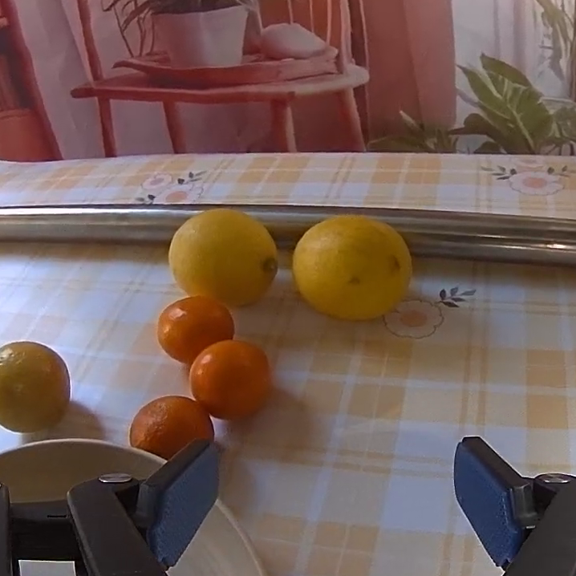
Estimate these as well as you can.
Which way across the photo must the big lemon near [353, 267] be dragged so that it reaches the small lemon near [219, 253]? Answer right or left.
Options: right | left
left

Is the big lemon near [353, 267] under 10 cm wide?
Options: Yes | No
Yes

